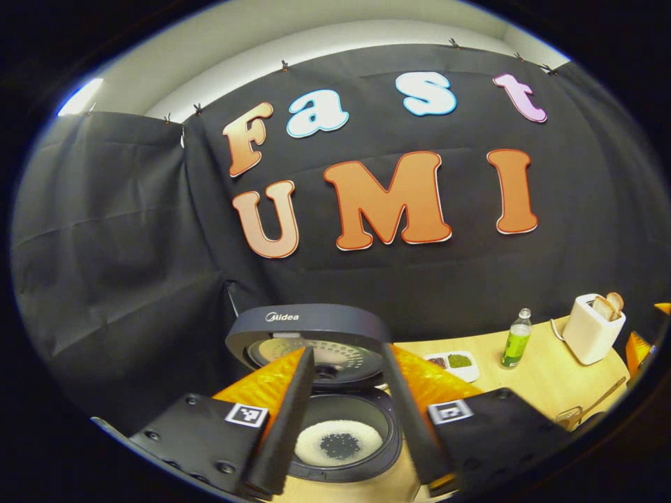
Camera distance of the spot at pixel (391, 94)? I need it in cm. approximately 55.8 centimeters
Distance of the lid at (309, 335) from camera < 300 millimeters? yes
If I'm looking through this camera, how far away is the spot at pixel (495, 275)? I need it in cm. approximately 57.7 centimeters
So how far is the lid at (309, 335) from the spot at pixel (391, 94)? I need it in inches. approximately 31.8 inches
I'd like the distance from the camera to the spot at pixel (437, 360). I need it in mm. approximately 536 millimeters
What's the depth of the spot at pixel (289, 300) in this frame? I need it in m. approximately 0.890 meters
